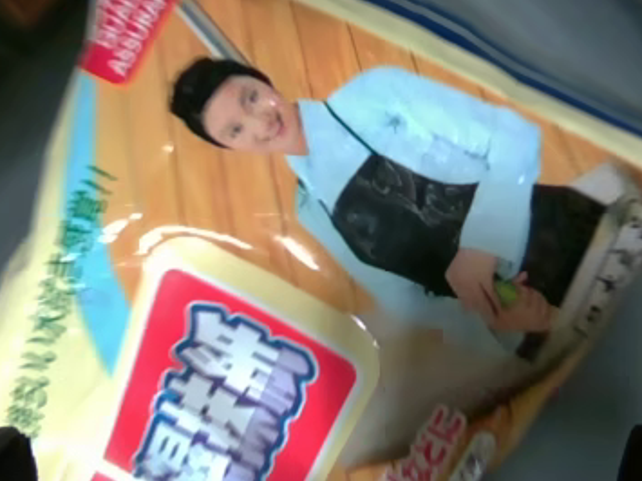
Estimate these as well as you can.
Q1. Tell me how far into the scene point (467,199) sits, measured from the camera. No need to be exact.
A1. Close to 13 centimeters.

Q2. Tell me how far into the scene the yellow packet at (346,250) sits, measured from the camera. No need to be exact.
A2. Close to 13 centimeters.

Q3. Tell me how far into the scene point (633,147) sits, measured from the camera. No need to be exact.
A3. Close to 13 centimeters.

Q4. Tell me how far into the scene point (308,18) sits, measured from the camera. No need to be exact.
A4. Close to 13 centimeters.

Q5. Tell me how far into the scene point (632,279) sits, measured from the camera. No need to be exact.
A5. Close to 13 centimeters.

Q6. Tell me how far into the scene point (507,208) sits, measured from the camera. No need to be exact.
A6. Close to 13 centimeters.

